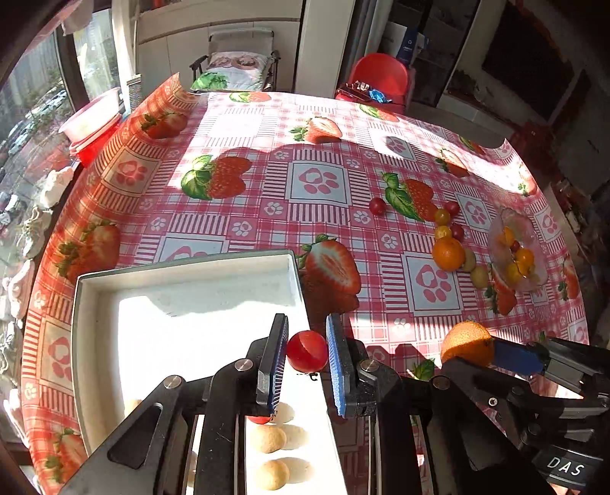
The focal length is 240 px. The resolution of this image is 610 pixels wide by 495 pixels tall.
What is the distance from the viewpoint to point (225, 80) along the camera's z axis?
89.9 cm

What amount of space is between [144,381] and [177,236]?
5.70 inches

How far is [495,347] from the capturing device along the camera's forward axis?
109mm

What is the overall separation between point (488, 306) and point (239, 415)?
0.966 feet

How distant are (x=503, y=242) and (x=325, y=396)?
27.0cm

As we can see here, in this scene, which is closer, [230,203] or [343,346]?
[343,346]

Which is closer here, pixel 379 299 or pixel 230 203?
pixel 379 299

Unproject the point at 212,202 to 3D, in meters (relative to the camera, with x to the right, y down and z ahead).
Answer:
(-0.103, -0.063, 0.238)

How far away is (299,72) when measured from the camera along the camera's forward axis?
3.888ft

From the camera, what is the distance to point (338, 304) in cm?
20.5

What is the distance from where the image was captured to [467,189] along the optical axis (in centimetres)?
32.1

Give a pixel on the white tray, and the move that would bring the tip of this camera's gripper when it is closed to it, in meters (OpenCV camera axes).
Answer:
(183,266), offset (-0.098, -0.029, 0.038)

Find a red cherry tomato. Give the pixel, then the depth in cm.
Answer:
[307,351], 10.9 cm

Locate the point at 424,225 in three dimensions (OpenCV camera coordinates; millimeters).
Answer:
(145, -42, 264)

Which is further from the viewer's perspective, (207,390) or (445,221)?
(445,221)

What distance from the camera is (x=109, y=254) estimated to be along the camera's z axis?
18.9 centimetres

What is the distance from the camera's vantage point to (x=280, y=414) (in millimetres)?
152

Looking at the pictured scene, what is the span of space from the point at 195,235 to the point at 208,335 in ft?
0.337

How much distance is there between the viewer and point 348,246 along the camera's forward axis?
0.233m

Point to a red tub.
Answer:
[95, 148]
